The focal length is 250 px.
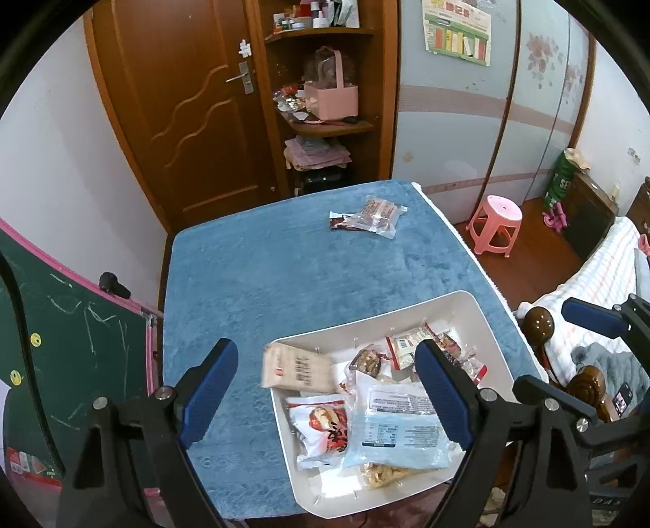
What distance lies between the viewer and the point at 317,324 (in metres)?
0.416

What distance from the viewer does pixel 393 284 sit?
0.453 m

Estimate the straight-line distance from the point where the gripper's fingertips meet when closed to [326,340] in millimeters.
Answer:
221

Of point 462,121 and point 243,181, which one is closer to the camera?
point 462,121

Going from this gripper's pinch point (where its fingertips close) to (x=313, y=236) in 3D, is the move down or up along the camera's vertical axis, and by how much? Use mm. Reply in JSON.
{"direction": "up", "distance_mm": 119}

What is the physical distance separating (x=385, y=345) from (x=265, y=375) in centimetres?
19.5

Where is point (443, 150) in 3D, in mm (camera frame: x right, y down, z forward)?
(566, -589, 975)

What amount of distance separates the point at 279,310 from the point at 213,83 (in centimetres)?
124.1

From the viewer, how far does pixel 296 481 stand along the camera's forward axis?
21.9 cm

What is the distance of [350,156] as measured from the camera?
115.1 centimetres

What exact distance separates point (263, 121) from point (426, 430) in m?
1.485

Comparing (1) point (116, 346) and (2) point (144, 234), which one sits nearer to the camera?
(1) point (116, 346)

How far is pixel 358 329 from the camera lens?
34.1cm

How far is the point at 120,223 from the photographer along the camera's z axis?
92.0 centimetres

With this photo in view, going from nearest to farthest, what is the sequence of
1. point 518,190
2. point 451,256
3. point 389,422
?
point 389,422 → point 451,256 → point 518,190

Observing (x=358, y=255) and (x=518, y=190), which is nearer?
(x=358, y=255)

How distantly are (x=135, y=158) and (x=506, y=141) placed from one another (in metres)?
2.160

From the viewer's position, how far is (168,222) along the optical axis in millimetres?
1446

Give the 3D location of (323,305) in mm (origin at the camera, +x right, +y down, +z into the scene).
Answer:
(0, 51, 437)

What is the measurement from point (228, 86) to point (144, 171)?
69.6 centimetres

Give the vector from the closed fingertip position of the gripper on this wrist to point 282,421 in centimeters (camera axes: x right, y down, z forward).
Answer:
(-4.9, 14.2, 13.4)

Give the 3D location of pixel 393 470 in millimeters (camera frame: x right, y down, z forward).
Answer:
(92, 257, 246)

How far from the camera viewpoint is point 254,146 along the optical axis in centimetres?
128.5

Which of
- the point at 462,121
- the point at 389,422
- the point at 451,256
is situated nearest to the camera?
the point at 389,422

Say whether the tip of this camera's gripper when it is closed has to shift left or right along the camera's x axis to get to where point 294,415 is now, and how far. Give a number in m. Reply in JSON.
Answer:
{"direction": "left", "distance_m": 0.036}

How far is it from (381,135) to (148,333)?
3.351ft

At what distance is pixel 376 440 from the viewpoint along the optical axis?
24.4 centimetres
